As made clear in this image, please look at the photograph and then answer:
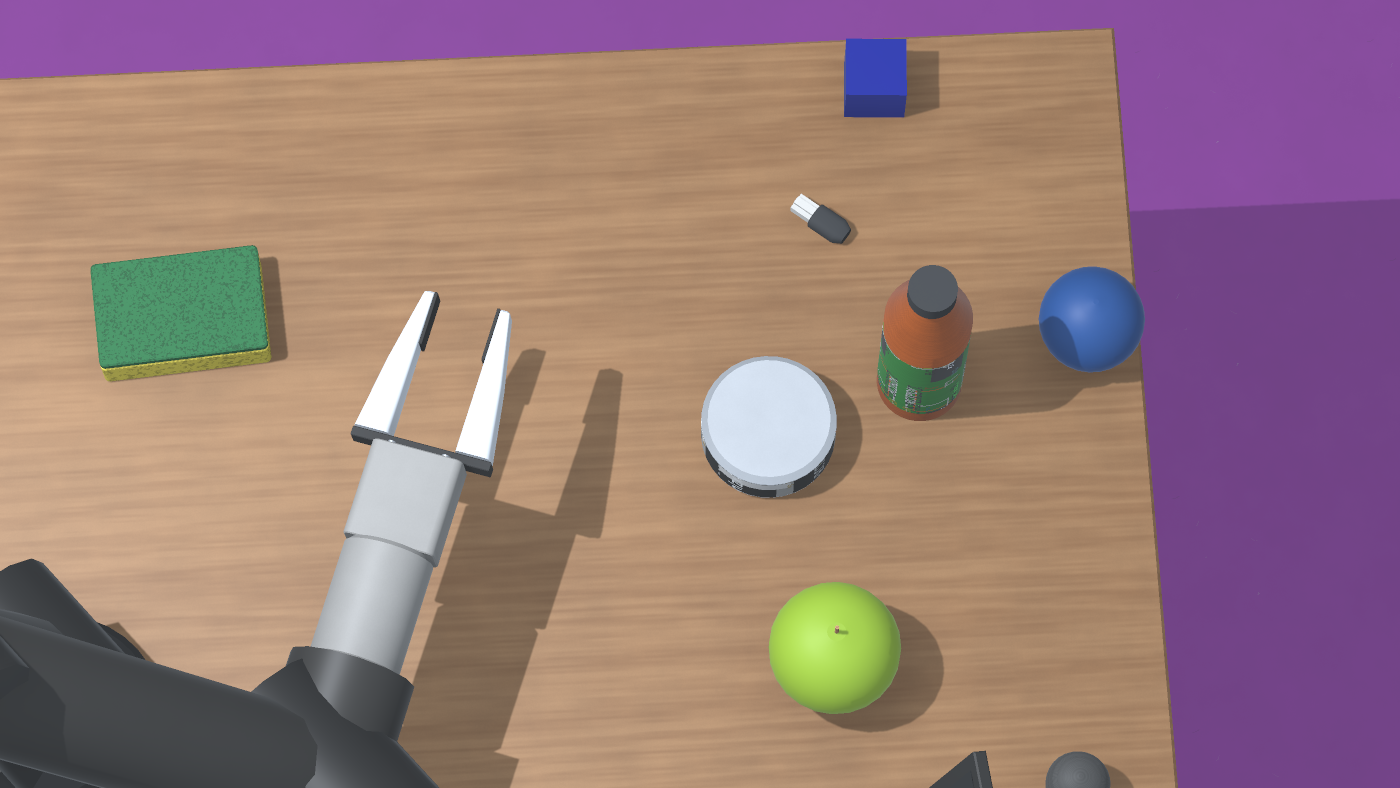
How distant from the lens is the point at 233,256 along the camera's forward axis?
2.996 m

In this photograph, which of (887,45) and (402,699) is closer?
(402,699)

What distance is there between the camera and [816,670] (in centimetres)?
287.5

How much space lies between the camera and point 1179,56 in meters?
3.809

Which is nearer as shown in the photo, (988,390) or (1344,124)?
(988,390)

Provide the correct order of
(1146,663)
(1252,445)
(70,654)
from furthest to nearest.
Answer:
(1252,445) > (1146,663) > (70,654)

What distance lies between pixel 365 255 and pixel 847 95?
32.5 centimetres

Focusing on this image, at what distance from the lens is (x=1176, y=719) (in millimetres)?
3636

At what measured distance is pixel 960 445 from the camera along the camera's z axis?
299.2 centimetres

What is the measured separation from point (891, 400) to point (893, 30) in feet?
2.909

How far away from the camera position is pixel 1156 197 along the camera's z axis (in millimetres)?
3771

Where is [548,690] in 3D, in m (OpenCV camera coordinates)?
(-0.094, 0.184, 2.940)

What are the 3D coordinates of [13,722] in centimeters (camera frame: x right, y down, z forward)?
(-37.9, 18.1, 261.2)

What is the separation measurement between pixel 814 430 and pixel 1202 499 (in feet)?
2.635

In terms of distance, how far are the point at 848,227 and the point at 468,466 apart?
13.17 inches

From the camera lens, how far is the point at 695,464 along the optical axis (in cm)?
298.7

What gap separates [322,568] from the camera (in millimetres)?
2965

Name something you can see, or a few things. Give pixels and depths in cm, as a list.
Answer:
- bottle (924, 345): 287.2 cm
- block (875, 78): 302.8 cm
